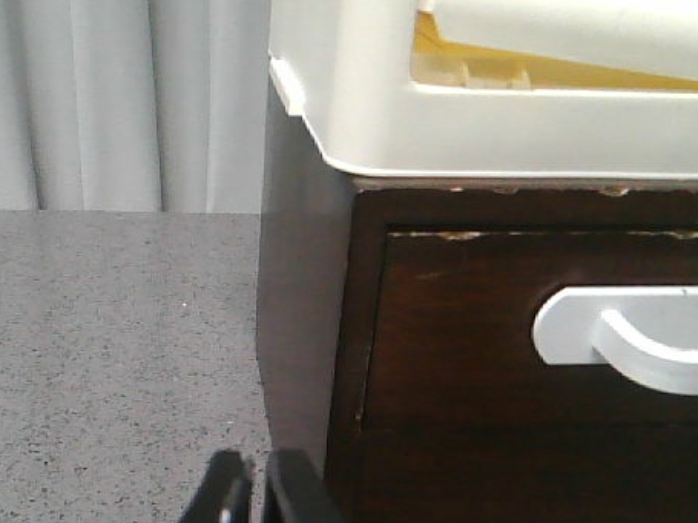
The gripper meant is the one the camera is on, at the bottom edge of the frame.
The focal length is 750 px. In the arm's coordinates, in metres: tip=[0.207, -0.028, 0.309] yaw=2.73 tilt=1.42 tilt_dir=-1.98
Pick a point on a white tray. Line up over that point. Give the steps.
White tray: pixel (384, 91)
Going straight down, the gripper lands: below the image
Gap right in the image ~ 0.038 m
Gap up in the image ~ 0.143 m
Image right, in the arm's axes = (cos(yaw), sin(yaw)) = (cos(2.73), sin(2.73)) = (-0.916, 0.400)
Image up, in the arm's axes = (-sin(yaw), cos(yaw)) = (-0.400, -0.916)
Move = gap right * image right + gap up * image up = 0.038 * (-0.916, 0.400) + 0.143 * (-0.400, -0.916) = (-0.092, -0.116) m
New position = tip + move = (0.207, -0.028) + (-0.092, -0.116) = (0.115, -0.144) m
Distance to move = sqrt((-0.092)**2 + (-0.116)**2) = 0.148 m
Lined up to begin with (within 0.02 m)? 0.148 >= 0.02, so no
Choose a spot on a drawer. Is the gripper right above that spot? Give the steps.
Drawer: pixel (491, 444)
Going straight down, the gripper lands: below the image
Gap right in the image ~ 0.092 m
Gap up in the image ~ 0.134 m
Image right, in the arm's axes = (cos(yaw), sin(yaw)) = (cos(2.73), sin(2.73)) = (-0.916, 0.400)
Image up, in the arm's axes = (-sin(yaw), cos(yaw)) = (-0.400, -0.916)
Move = gap right * image right + gap up * image up = 0.092 * (-0.916, 0.400) + 0.134 * (-0.400, -0.916) = (-0.138, -0.086) m
New position = tip + move = (0.207, -0.028) + (-0.138, -0.086) = (0.069, -0.114) m
Distance to move = sqrt((-0.138)**2 + (-0.086)**2) = 0.163 m
Lined up (within 0.02 m)? 0.163 >= 0.02, so no
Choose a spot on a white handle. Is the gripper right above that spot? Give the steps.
White handle: pixel (645, 344)
Going straight down, the gripper lands: below the image
Gap right in the image ~ 0.126 m
Gap up in the image ~ 0.117 m
Image right, in the arm's axes = (cos(yaw), sin(yaw)) = (cos(2.73), sin(2.73)) = (-0.916, 0.400)
Image up, in the arm's axes = (-sin(yaw), cos(yaw)) = (-0.400, -0.916)
Move = gap right * image right + gap up * image up = 0.126 * (-0.916, 0.400) + 0.117 * (-0.400, -0.916) = (-0.162, -0.057) m
New position = tip + move = (0.207, -0.028) + (-0.162, -0.057) = (0.045, -0.085) m
Distance to move = sqrt((-0.162)**2 + (-0.057)**2) = 0.172 m
Lined up (within 0.02 m)? 0.172 >= 0.02, so no
